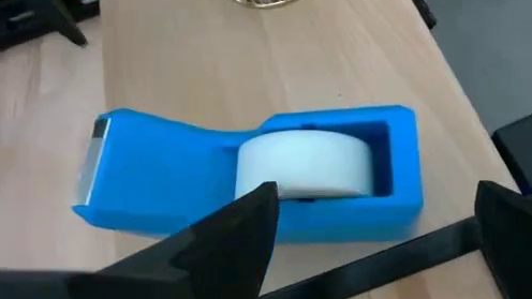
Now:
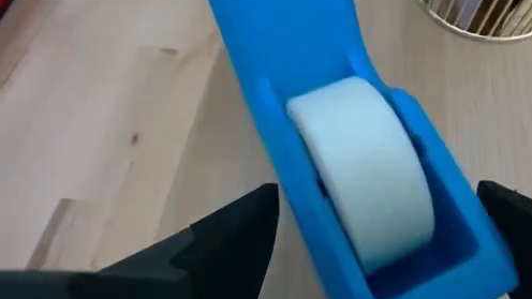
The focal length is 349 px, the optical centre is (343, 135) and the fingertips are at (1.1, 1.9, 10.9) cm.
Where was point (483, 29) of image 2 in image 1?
out of view
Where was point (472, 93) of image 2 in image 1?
[292, 45]
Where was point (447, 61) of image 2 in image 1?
[268, 31]
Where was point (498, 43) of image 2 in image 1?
out of view
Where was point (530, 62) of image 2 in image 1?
[327, 3]
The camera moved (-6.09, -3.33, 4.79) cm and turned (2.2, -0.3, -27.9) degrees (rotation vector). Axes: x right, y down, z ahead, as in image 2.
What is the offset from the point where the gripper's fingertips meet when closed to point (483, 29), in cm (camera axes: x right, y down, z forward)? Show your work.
Match in image 1: out of view, so can't triangulate
Depth by eye ≈ 16.8 cm
Right of the camera = (x - centre x) · depth / focal length = (483 - 343) · 16.8 / 349 = 6.7 cm
Down from the camera = (y - centre y) · depth / focal length = (29 - 135) · 16.8 / 349 = -5.1 cm
Offset = (right, down, depth) - fingertips = (6.7, -5.1, 16.8) - (1.1, 1.9, 10.9) = (5.6, -7.0, 5.9) cm
If I closed now, would that point be between the fingertips? no
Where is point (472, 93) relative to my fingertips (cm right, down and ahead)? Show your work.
Match in image 1: (292, 45)
Lens distortion: small
Corrected for the turn = (292, 45) rotated by (-2.2, 0.3, 27.9) degrees = (339, 46)
Parallax in x = 339 - 472 = -133 px
Pixels from centre = 339 - 343 = -4 px
Depth = (focal length · move right - pixels from centre · move ahead) / parallax = (349 · (-6.09) - (-4) · 4.79) / (-133) = (-2125.41 - (-19.16)) / (-133) = -2106.25 / (-133) = 15.8 cm
Right of the camera = (x - centre x) · depth / focal length = (472 - 343) · 15.8 / 349 = 5.8 cm
Down from the camera = (y - centre y) · depth / focal length = (93 - 135) · 15.8 / 349 = -1.9 cm
Offset = (right, down, depth) - fingertips = (5.8, -1.9, 15.8) - (1.1, 1.9, 10.9) = (4.7, -3.8, 4.9) cm
If I closed now, would that point be between the fingertips? no
